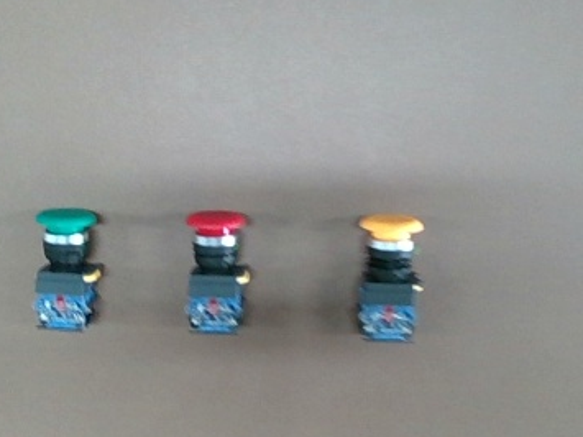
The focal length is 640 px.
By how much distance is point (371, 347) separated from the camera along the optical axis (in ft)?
1.47

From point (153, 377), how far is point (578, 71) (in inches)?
14.02

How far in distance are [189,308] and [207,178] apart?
88 millimetres

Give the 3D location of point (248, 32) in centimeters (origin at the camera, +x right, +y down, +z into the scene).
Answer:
(-2.8, -12.2, 41.8)

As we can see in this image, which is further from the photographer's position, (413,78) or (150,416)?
(150,416)

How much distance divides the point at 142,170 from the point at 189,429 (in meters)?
0.19

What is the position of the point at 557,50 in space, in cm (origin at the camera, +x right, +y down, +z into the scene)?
(17.2, -10.9, 41.8)

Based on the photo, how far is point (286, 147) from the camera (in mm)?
428

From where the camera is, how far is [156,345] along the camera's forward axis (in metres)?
0.45

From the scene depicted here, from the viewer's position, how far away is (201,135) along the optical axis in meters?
0.43

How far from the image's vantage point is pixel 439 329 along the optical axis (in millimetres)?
445

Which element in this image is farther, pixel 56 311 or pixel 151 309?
pixel 151 309

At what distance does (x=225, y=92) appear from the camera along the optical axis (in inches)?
16.67

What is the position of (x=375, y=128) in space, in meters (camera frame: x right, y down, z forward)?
(0.055, -0.059, 0.426)

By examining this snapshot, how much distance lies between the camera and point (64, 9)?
41.6 cm

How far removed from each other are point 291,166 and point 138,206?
0.355ft

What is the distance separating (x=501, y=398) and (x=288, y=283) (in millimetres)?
173

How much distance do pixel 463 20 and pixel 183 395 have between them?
0.32 metres

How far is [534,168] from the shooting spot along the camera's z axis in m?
0.43

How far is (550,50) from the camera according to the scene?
0.42m
